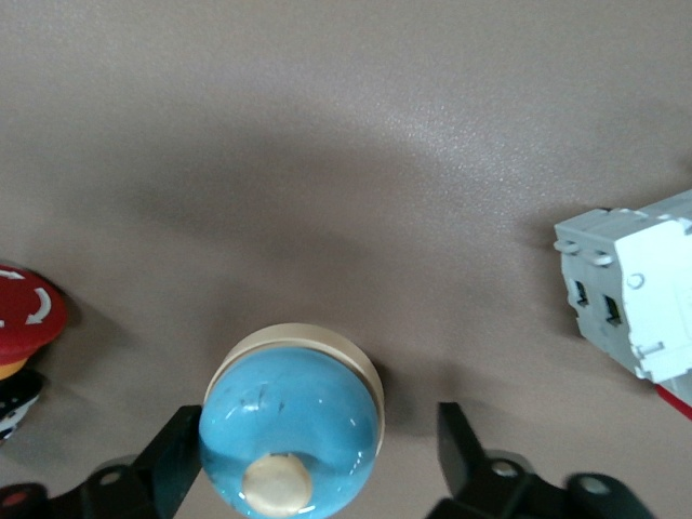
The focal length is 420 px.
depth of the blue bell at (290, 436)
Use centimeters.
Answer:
Approximately 11.7 centimeters.
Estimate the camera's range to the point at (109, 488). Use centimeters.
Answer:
Approximately 10.1 centimeters.
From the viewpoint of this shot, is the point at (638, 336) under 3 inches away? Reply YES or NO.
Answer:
NO.
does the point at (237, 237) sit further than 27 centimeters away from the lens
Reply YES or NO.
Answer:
NO.
